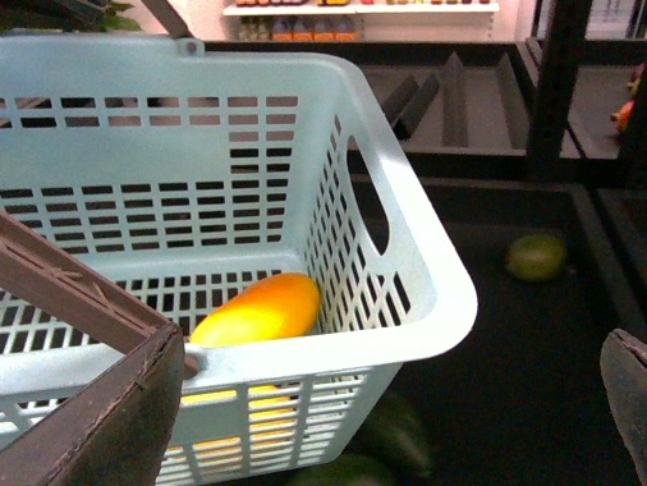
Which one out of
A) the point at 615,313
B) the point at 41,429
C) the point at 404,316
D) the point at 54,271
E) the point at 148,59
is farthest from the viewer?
the point at 615,313

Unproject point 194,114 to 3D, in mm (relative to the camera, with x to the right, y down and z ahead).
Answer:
(-101, -101, 403)

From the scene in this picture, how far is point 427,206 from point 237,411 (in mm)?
138

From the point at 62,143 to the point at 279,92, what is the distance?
0.172m

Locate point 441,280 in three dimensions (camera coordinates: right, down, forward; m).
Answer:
(0.052, 0.017, 0.223)

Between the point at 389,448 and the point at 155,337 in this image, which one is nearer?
the point at 155,337

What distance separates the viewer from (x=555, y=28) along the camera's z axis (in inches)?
25.50

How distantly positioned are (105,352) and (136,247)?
313mm

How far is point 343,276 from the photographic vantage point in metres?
0.363

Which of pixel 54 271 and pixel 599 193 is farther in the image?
pixel 599 193

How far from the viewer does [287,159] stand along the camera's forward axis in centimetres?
43.9

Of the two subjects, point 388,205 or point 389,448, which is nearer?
point 388,205

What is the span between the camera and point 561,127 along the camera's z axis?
0.732 metres

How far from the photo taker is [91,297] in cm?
15.2

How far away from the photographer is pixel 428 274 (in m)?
0.227

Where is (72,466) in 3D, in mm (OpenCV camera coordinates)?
(-33, 29, 68)

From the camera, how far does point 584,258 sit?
67.3 cm

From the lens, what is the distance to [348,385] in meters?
0.238

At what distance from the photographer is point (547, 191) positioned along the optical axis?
2.472ft

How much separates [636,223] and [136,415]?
855 millimetres

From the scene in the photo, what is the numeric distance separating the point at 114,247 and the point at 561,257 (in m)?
0.559

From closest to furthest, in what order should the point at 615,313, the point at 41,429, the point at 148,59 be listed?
the point at 41,429 → the point at 148,59 → the point at 615,313

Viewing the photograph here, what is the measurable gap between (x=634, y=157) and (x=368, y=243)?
62.8 centimetres
